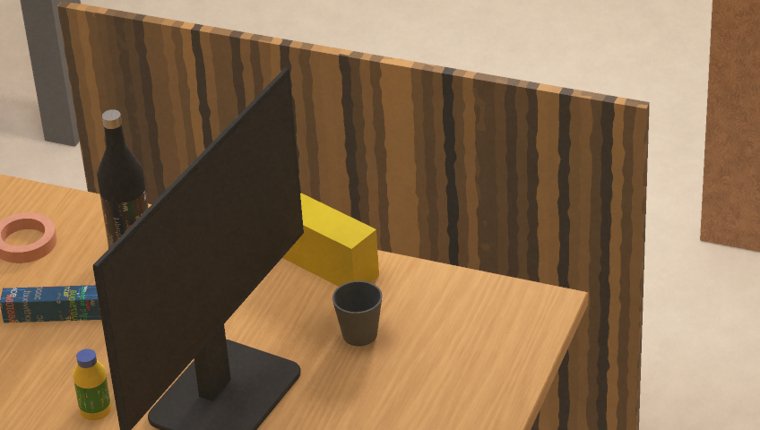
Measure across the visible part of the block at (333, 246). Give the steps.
Real size ≈ 11.5 cm
Edge pixels: (319, 276), (348, 216)
Size in the image = √((348 − 319)² + (276 − 216)²) = 67 px
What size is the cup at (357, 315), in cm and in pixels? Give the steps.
Real size ≈ 10.4 cm
Edge pixels: (357, 280), (357, 345)
Size in the image = 345 − 280 = 65 px
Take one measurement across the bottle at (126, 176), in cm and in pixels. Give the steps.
Real size ≈ 7.4 cm
Edge pixels: (97, 181), (143, 174)
Size in the image = √((143 − 97)² + (181 − 174)²) = 47 px
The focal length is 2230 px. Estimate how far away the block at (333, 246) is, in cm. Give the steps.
Depth = focal length × real size ÷ size in the image = 2230 × 11.5 ÷ 67 = 382.8 cm
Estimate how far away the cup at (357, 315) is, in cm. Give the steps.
Depth = focal length × real size ÷ size in the image = 2230 × 10.4 ÷ 65 = 356.8 cm
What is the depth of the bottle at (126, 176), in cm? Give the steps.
Depth = focal length × real size ÷ size in the image = 2230 × 7.4 ÷ 47 = 351.1 cm
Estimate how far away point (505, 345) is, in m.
3.574
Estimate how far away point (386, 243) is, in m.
4.192
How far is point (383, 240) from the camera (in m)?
4.191
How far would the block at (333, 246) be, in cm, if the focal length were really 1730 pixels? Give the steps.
Depth = focal length × real size ÷ size in the image = 1730 × 11.5 ÷ 67 = 296.9 cm
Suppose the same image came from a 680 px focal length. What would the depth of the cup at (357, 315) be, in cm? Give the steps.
Depth = focal length × real size ÷ size in the image = 680 × 10.4 ÷ 65 = 108.8 cm
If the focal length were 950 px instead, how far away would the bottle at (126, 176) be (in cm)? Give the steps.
Depth = focal length × real size ÷ size in the image = 950 × 7.4 ÷ 47 = 149.6 cm
